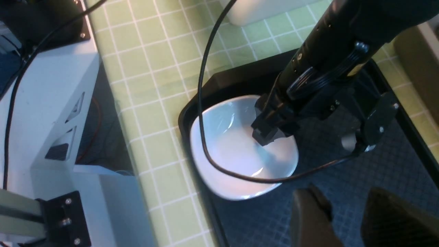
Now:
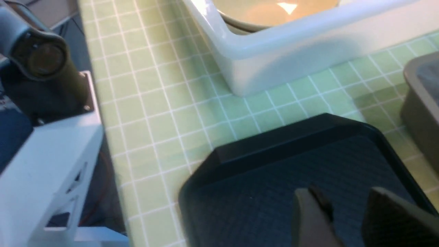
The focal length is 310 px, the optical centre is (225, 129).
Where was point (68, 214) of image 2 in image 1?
[66, 145]
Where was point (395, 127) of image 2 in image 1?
[388, 57]
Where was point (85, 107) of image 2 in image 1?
[81, 35]
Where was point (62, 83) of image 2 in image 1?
[55, 5]
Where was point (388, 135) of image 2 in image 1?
[380, 64]
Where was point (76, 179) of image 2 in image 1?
[74, 111]
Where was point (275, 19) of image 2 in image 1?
out of view
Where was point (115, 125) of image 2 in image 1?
[112, 53]
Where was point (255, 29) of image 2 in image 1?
out of view
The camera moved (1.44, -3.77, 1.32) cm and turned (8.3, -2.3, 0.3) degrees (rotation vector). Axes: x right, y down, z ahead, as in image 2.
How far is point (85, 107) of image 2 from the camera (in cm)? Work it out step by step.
Match in image 1: (81, 35)
Lens distortion: small
With the camera's turn undone = (81, 35) rotated by (-8.3, 2.3, -0.3) degrees = (100, 84)
Parallax in y = 84 - 107 = -23 px
Pixels from centre = 84 - 129 = -45 px
Depth = (focal length · move down - pixels from centre · move ahead) / parallax = (310 · (-3.77) - (-45) · 1.32) / (-23) = (-1168.7 - (-59.4)) / (-23) = -1109.3 / (-23) = 48.2 cm
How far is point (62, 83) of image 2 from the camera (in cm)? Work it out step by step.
Match in image 1: (55, 5)
Lens distortion: small
With the camera's turn undone = (55, 5) rotated by (-8.3, 2.3, -0.3) degrees = (77, 57)
Parallax in y = 57 - 83 = -26 px
Pixels from centre = 57 - 129 = -72 px
Depth = (focal length · move down - pixels from centre · move ahead) / parallax = (310 · (-3.77) - (-72) · 1.32) / (-26) = (-1168.7 - (-95.04)) / (-26) = -1073.66 / (-26) = 41.3 cm
